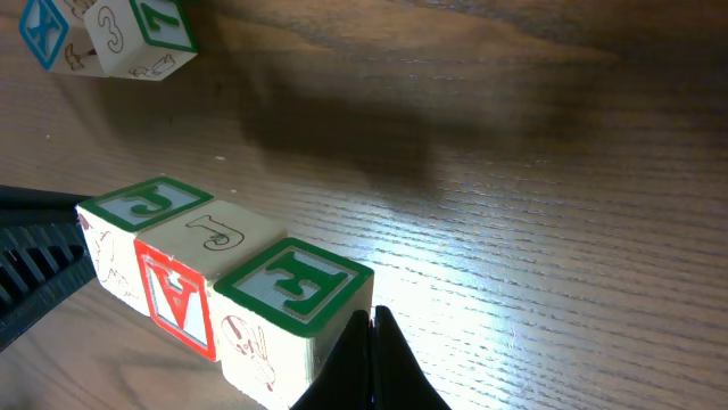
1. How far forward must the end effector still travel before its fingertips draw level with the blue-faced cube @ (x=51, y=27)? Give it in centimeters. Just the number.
11.8
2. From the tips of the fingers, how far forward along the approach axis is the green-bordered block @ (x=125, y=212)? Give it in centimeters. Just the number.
2.7
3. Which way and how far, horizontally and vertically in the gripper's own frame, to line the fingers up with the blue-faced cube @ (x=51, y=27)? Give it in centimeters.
left by 14.6, up by 7.5
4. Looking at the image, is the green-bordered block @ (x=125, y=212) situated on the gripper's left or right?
left
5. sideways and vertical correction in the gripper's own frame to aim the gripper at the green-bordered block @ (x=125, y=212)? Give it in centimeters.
left by 7.1, up by 2.3
